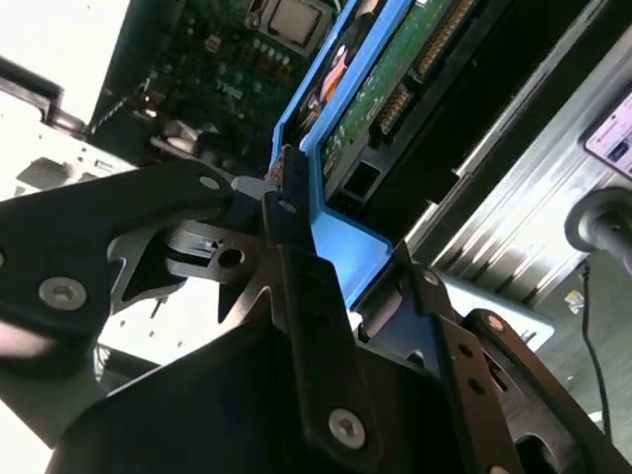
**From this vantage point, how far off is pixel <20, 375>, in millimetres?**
Around 64 mm.

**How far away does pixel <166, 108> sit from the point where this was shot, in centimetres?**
Around 39.5 cm.

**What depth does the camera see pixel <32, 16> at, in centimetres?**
Around 26.8 cm.

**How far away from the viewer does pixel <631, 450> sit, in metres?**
Around 2.255 m.

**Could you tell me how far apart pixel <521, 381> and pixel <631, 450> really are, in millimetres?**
Around 2764 mm.

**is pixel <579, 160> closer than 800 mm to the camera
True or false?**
True.

